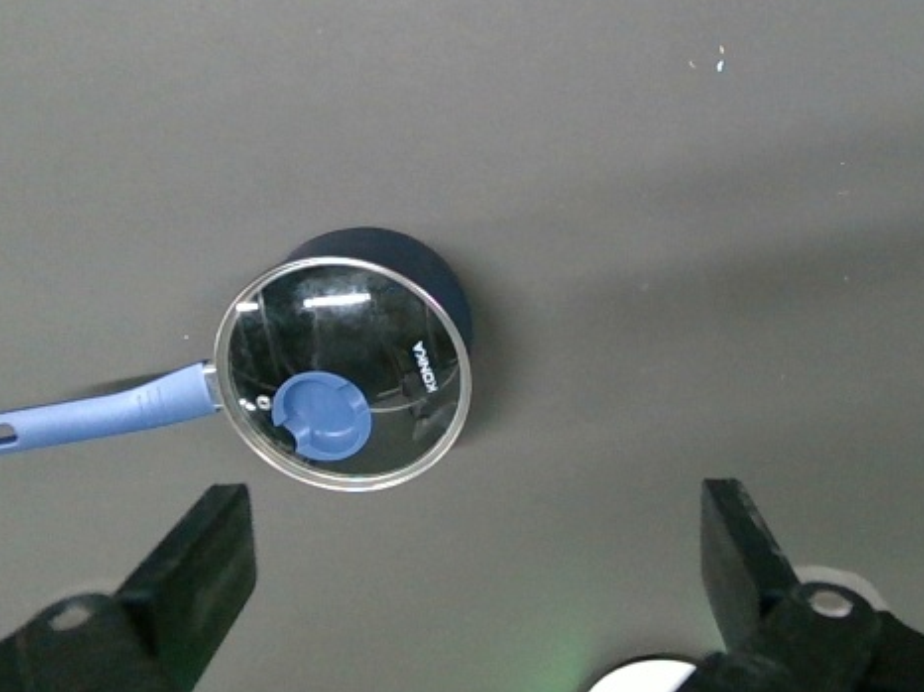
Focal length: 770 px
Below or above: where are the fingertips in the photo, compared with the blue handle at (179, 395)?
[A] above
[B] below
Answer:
[B] below
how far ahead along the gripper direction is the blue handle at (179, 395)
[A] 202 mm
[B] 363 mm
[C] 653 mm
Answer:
[B] 363 mm
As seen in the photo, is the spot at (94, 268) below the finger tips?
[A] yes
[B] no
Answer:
[B] no
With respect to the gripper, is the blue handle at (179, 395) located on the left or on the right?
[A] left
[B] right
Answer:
[A] left
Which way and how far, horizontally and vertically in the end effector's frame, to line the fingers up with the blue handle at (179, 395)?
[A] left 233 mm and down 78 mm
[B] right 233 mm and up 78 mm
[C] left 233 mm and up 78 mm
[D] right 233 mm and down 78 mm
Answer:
[A] left 233 mm and down 78 mm
